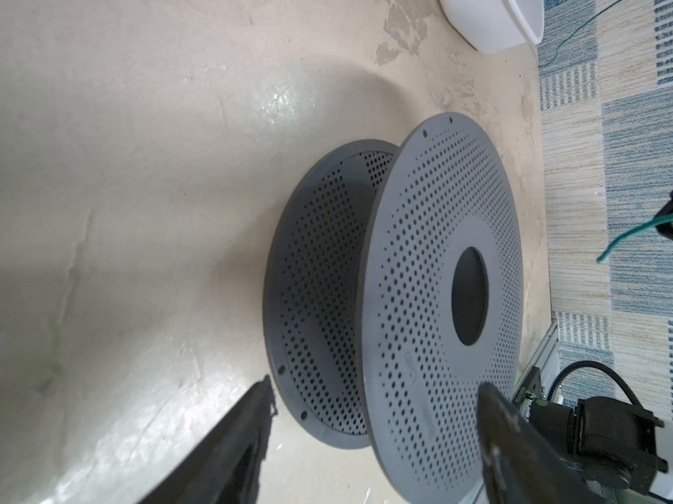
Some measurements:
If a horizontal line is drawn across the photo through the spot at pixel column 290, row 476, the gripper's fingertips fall above it.
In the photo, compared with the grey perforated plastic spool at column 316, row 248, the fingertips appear lower.
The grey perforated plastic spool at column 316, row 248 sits 9.1 cm from the gripper's fingertips.
